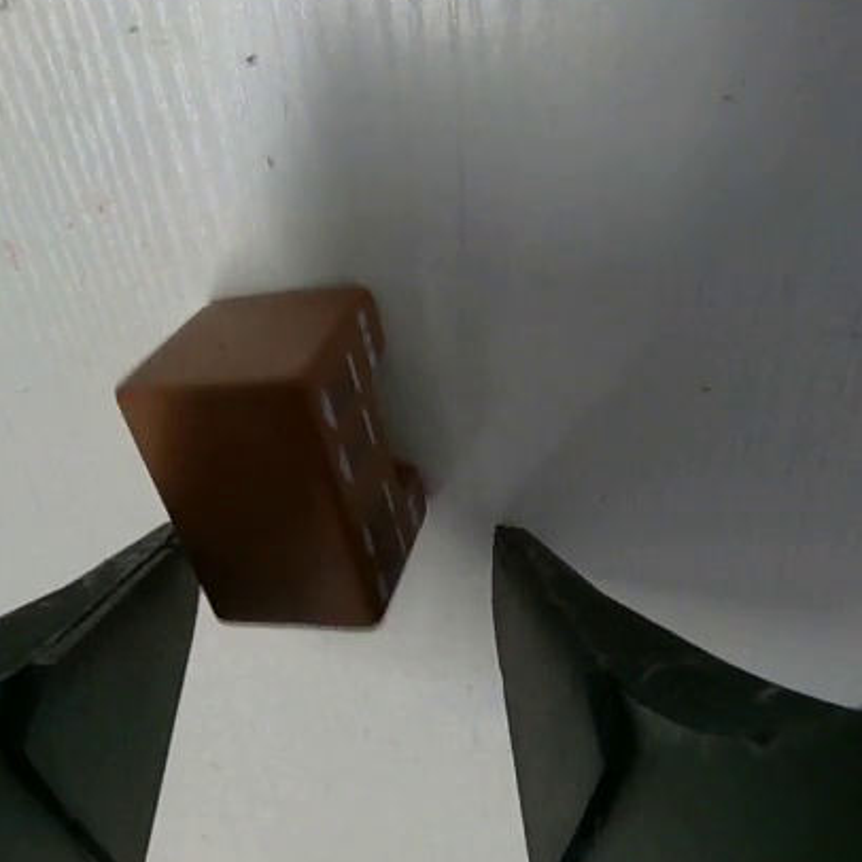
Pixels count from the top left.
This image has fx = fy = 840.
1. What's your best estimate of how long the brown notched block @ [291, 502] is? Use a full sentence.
The longest visible dimension of the brown notched block @ [291, 502] is 2.0 in.
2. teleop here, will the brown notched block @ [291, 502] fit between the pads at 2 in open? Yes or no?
yes
